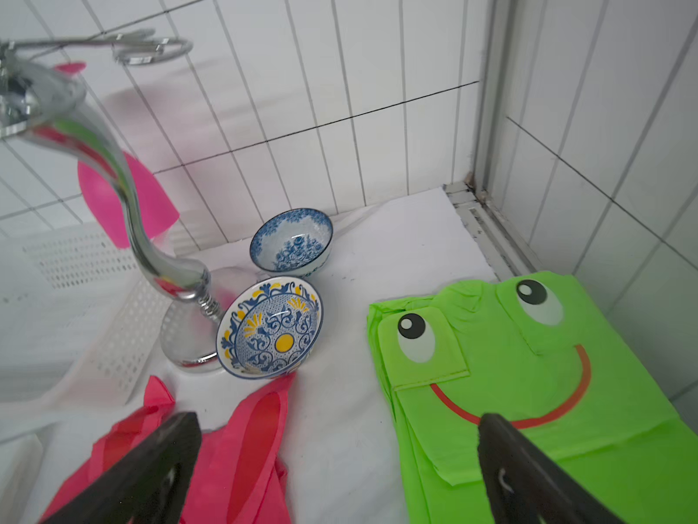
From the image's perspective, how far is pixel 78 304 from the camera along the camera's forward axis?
0.492 meters

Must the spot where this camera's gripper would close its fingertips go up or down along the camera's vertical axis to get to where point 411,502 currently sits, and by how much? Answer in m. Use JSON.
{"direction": "down", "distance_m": 0.122}

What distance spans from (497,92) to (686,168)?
0.765 ft

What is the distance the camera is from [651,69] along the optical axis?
235 millimetres

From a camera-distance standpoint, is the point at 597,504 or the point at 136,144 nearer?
the point at 597,504

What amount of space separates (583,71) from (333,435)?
0.409 metres

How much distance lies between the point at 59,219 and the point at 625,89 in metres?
0.776

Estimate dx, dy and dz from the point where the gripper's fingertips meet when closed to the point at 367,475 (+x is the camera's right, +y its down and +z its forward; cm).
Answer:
(1.8, 12.3, 16.2)

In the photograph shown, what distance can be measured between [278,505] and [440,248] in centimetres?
32.4

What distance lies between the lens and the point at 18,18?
12.66 inches

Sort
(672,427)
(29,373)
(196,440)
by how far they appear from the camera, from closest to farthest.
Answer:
(196,440) → (672,427) → (29,373)

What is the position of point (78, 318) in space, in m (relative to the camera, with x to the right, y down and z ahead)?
(-0.444, 0.087, 0.465)

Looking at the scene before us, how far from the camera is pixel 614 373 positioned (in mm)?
252

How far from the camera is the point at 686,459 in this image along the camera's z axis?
210 mm

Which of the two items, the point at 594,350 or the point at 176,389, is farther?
the point at 176,389

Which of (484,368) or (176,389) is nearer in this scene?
(484,368)

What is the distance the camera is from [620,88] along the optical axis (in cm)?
26.1

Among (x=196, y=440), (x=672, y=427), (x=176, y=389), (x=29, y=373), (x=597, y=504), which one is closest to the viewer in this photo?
(x=597, y=504)

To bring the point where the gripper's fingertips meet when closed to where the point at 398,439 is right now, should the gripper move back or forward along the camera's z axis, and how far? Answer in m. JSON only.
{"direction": "forward", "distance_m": 0.163}

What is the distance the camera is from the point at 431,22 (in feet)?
1.162

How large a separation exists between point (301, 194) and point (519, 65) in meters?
0.337

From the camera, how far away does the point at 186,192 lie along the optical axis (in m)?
0.468

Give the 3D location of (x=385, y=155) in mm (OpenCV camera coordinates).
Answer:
(56, -155, 462)

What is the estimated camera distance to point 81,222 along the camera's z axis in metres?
0.495

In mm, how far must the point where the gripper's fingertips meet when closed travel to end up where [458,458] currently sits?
190

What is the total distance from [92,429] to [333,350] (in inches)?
11.53

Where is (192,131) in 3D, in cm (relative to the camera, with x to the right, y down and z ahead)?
(-22.4, -17.4, 41.2)
